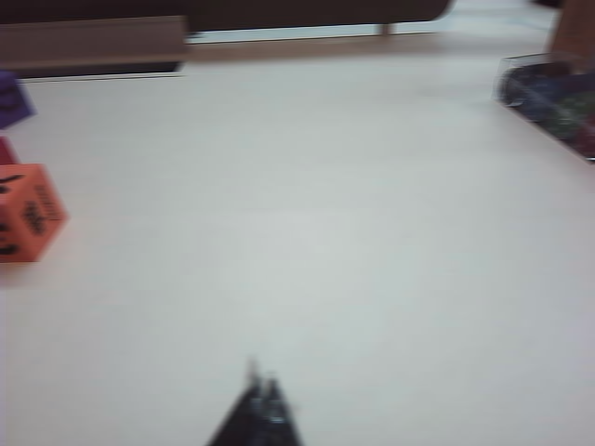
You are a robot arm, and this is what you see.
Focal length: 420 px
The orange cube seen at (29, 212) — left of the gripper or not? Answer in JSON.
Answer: {"estimate": true}
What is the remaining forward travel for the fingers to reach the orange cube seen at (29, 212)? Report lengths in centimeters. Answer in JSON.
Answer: {"estimate_cm": 18.9}
